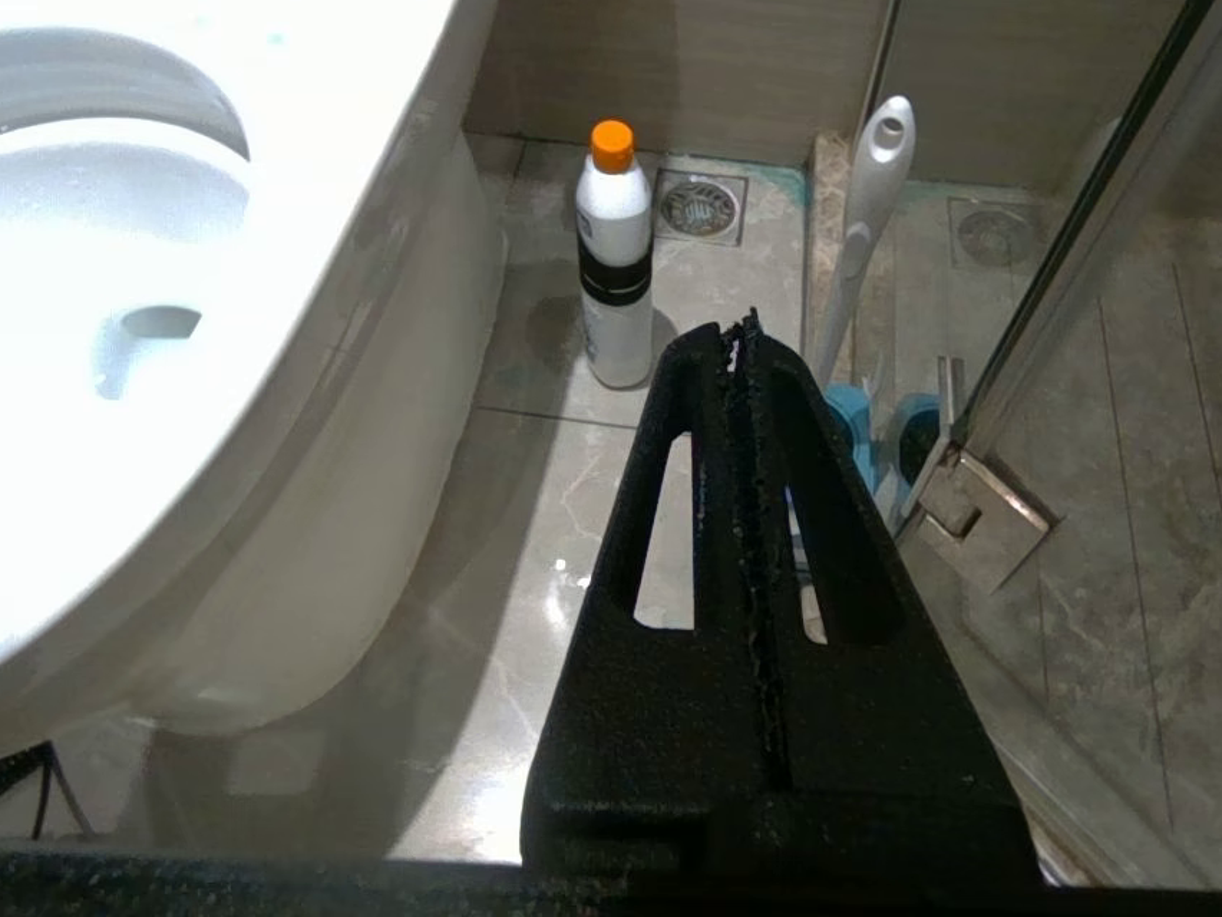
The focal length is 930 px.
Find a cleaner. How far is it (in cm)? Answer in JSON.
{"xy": [616, 253], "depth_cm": 74.2}
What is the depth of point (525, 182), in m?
1.046
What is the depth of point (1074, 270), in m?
0.355
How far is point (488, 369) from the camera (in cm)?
91.1
